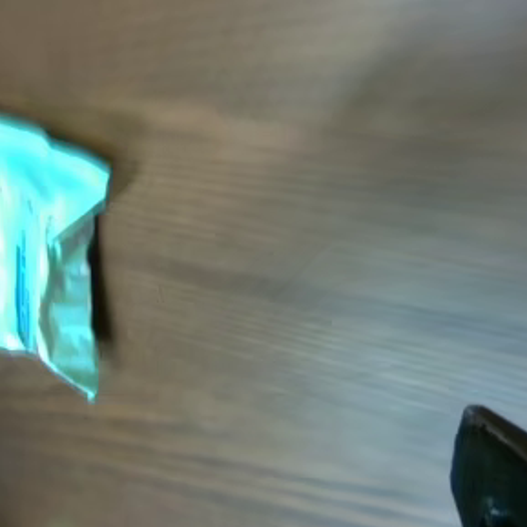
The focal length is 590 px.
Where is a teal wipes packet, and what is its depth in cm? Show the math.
Pixel: (42, 177)
Edge pixels: (38, 128), (64, 379)
Apparent size = √((64 − 38)² + (379 − 128)²) = 252 px
Real size ≈ 11.8 cm
Distance = focal length × real size ÷ apparent size = 590 × 11.8 ÷ 252 = 27.6 cm
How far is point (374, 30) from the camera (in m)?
0.198
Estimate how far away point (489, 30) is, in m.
0.182
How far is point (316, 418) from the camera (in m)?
0.262
